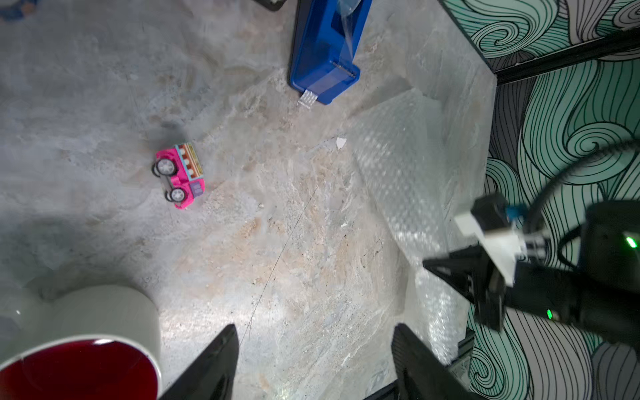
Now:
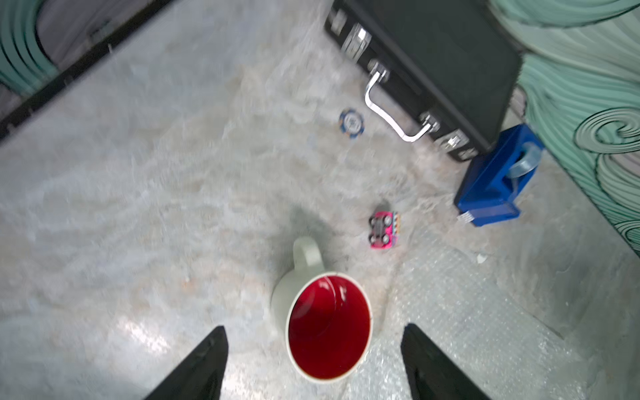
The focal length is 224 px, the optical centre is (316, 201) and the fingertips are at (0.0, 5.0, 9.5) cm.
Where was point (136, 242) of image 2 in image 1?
out of view
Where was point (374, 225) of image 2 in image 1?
[159, 175]
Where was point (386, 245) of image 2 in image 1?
[184, 200]
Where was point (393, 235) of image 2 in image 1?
[191, 180]
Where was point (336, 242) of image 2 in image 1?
[106, 232]
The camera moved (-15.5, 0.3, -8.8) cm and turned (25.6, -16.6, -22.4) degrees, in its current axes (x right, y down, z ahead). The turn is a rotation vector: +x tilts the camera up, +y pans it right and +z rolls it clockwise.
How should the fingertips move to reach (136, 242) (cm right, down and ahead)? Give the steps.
In image 1: out of view, so can't triangulate
Depth by eye ≈ 22.6 cm
Right of the camera ≈ -18.2 cm
Down from the camera ≈ 3.9 cm
Offset = (right, down, depth) − fingertips = (-18.2, 3.9, 22.6) − (0.0, 5.0, 9.5) = (-18.2, -1.1, 13.1) cm
Between the fingers? no
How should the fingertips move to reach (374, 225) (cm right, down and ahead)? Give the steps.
In image 1: (159, 175)
Lens distortion: small
Corrected for the turn = (159, 175) rotated by (-25.6, 16.6, 22.4) degrees = (241, 233)
Disparity in x = 241 − 374 = -133 px
Pixels from centre = 241 − 316 = -75 px
Depth = (focal length × move right − pixels from centre × move ahead) / disparity = (224 × (-15.5) − (-75) × (-8.8)) / (-133) = (-3472 − 660) / (-133) = -4132 / (-133) = 31.1 cm
Right of the camera ≈ 8.0 cm
Down from the camera ≈ 3.1 cm
Offset = (right, down, depth) − fingertips = (8.0, 3.1, 31.1) − (0.0, 5.0, 9.5) = (8.0, -1.9, 21.6) cm
Between the fingers? no
